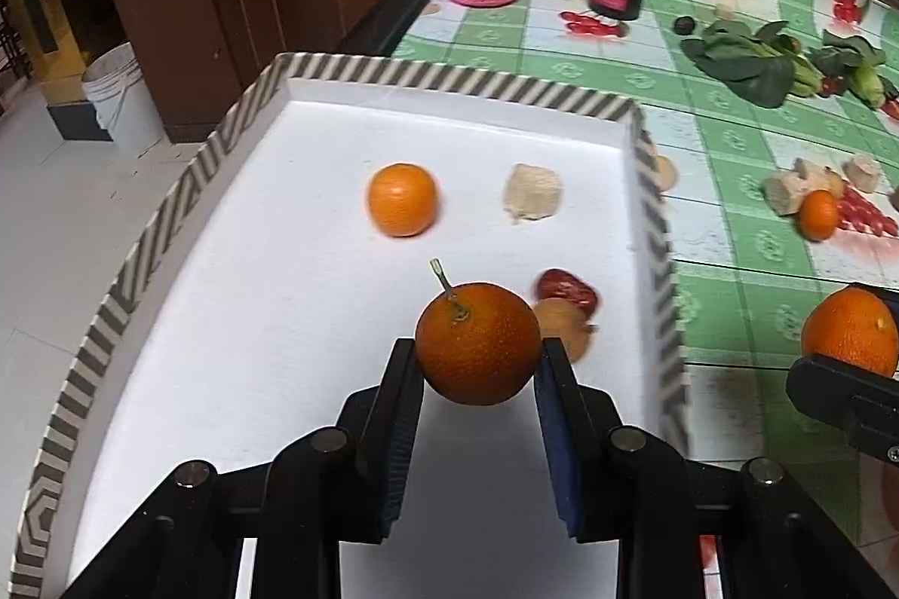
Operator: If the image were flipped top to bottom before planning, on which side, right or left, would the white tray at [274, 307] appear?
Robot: left
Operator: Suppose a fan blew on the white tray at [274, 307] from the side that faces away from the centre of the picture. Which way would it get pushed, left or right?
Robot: right
